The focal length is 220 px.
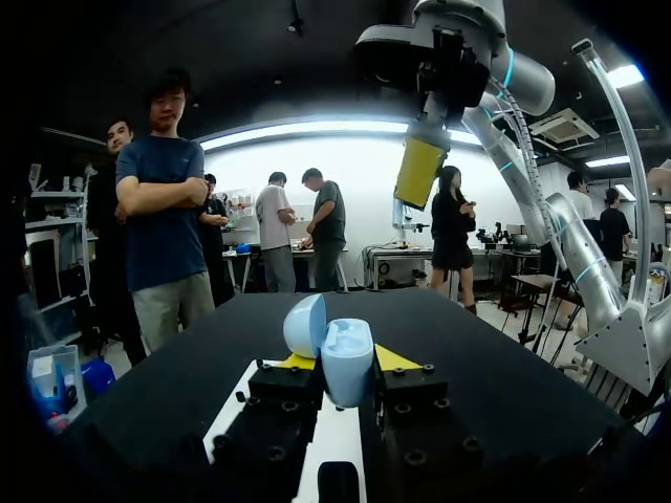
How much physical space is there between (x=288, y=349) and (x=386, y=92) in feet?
11.148

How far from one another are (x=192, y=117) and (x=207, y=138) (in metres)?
0.703

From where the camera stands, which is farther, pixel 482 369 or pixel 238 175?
pixel 238 175

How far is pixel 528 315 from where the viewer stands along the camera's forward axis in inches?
31.97

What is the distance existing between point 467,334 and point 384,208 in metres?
2.855

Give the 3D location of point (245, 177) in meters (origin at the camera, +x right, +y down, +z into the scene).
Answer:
(-1.631, -1.341, 2.985)

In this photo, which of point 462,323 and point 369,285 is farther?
point 369,285

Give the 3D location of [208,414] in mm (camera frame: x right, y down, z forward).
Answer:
(-171, 181, 177)

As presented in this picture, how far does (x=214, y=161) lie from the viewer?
2945 mm

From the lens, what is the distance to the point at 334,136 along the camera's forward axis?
297.1cm

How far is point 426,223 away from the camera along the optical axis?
2.958 m

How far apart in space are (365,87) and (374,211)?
1.891 meters

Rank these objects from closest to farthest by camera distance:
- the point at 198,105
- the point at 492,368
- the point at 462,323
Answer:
the point at 492,368, the point at 462,323, the point at 198,105

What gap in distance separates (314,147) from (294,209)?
3.319 feet

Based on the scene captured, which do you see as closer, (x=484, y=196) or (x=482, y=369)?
(x=482, y=369)

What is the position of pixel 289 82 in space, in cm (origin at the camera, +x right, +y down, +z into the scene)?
(-85.1, -254.2, 223.3)

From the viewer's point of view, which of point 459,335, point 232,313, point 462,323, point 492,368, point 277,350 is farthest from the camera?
point 232,313

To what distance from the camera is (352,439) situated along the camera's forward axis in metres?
0.164

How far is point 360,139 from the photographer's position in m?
2.985

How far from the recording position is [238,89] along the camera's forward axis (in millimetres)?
2163

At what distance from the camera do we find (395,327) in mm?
453

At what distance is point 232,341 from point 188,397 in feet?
0.603

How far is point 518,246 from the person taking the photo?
86.30 inches
